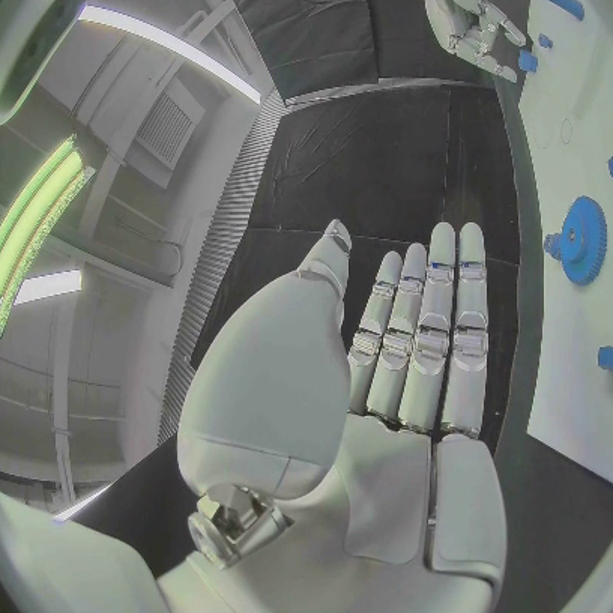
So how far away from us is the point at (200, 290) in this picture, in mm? The point at (200, 290) sits about 1320 millimeters away.
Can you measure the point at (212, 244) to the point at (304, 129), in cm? Roughly 87.9 centimeters in a straight line.
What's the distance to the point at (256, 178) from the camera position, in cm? About 123.3 centimeters from the camera.
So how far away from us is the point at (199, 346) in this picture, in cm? Somewhere near 114.8 centimeters.
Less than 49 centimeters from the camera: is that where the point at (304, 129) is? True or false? False
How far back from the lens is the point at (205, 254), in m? Estimated at 1.383 meters.
